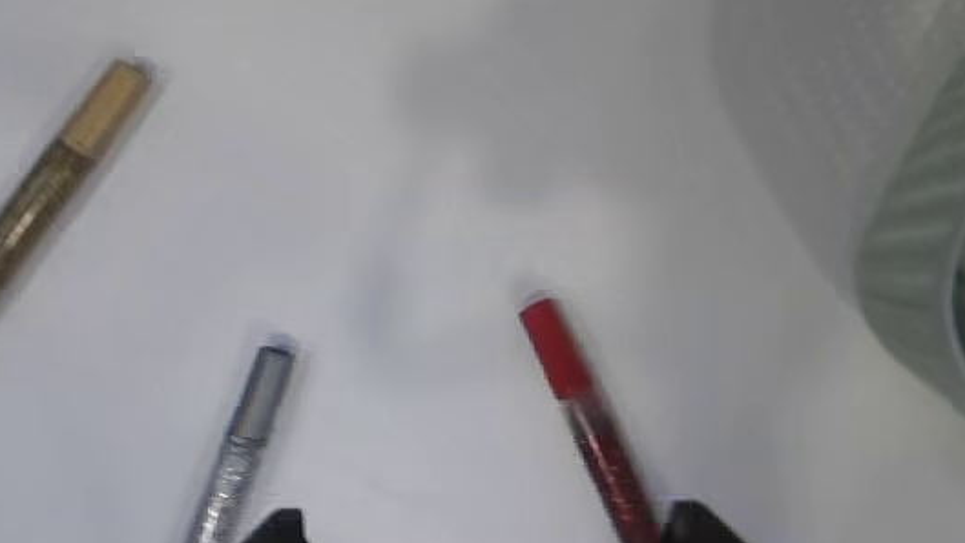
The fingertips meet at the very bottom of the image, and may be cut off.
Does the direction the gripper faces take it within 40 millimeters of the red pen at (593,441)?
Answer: Nope.
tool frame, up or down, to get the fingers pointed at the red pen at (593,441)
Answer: Down.
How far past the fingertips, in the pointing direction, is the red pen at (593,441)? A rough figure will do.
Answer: 0.16 meters.
